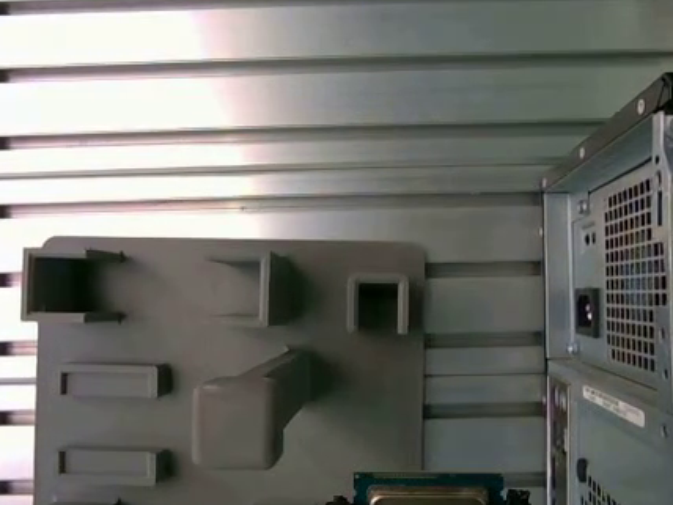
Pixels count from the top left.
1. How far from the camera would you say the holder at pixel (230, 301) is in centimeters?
35.6cm
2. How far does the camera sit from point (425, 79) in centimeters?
35.9cm
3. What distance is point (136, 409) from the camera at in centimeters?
35.7cm
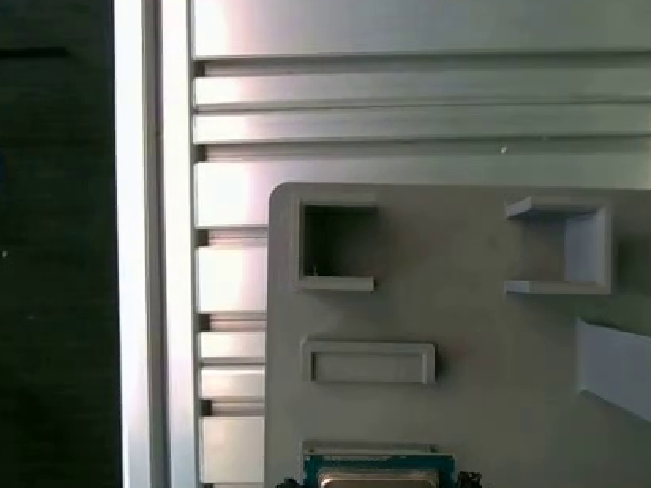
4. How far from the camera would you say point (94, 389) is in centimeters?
115.0cm
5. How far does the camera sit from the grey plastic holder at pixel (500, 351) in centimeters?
28.1cm
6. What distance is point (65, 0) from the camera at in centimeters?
118.4cm
